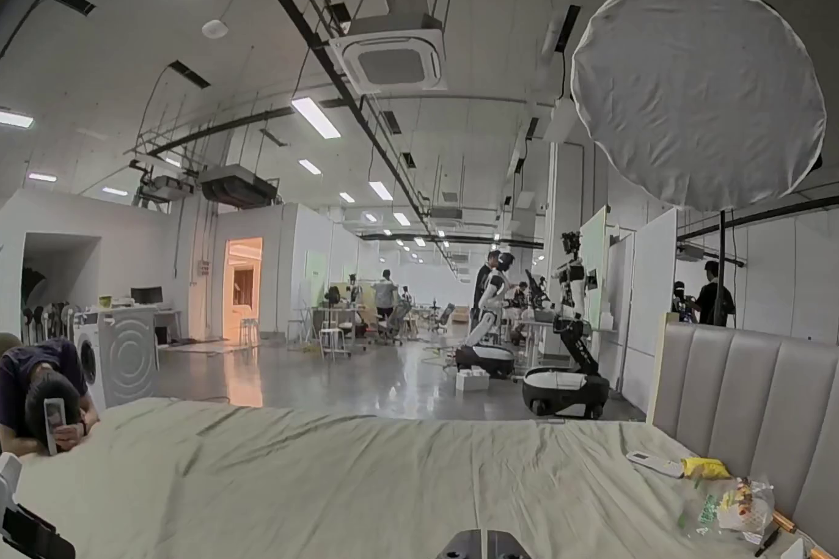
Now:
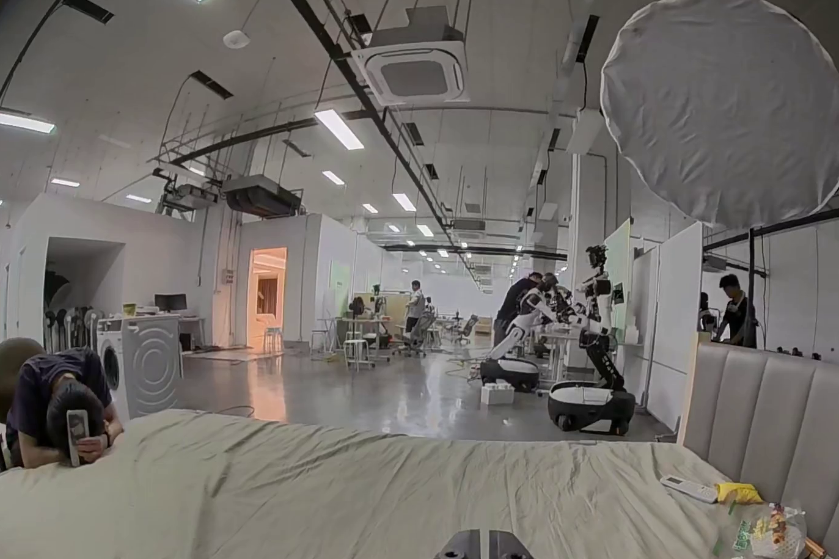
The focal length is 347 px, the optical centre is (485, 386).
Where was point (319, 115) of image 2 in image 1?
[296, 104]
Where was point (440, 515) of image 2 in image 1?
[404, 489]
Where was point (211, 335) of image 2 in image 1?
[187, 327]
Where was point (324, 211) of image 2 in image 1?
[301, 201]
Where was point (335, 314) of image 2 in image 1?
[311, 304]
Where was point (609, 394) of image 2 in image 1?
[583, 379]
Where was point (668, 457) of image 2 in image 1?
[636, 434]
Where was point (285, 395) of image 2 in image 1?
[261, 386]
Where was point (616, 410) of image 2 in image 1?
[590, 394]
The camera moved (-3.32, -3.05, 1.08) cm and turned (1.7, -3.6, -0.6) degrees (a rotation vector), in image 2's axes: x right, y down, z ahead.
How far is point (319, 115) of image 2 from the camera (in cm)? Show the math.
In image 1: (296, 104)
Lens distortion: too large to triangulate
Depth by eye: about 314.1 cm
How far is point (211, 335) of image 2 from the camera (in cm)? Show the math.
In image 1: (187, 327)
Lens distortion: too large to triangulate
Depth by eye: about 566.3 cm
